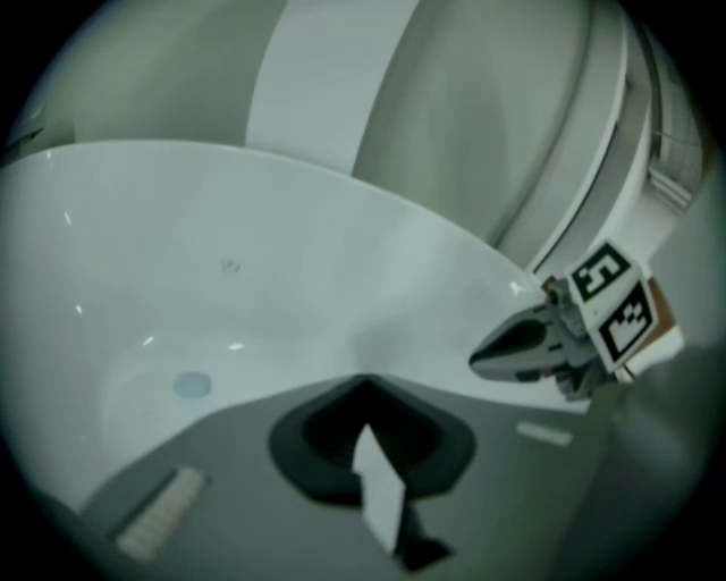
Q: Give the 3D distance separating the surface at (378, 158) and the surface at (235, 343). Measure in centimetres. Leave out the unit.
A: 59.9
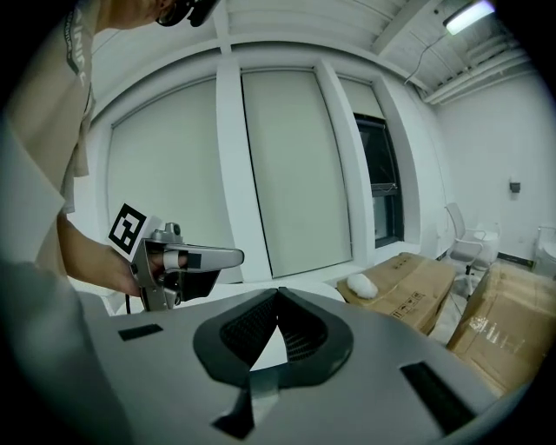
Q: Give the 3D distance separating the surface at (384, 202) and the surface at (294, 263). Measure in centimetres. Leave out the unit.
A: 130.7
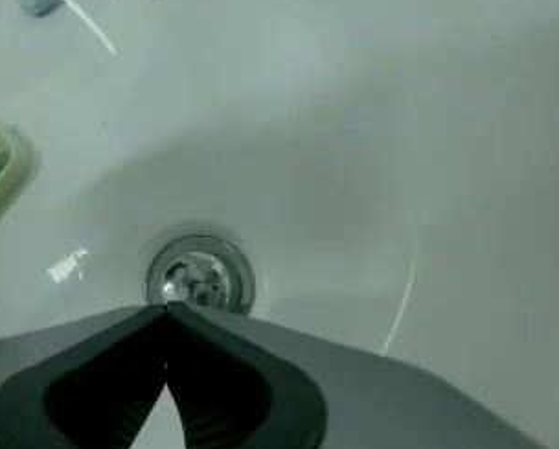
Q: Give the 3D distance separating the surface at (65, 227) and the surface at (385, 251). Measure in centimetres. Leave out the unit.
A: 21.5
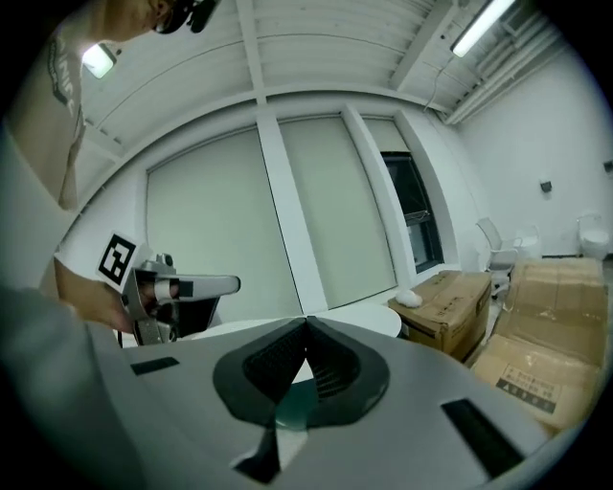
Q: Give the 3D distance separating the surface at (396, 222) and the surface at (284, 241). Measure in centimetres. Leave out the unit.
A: 100.4
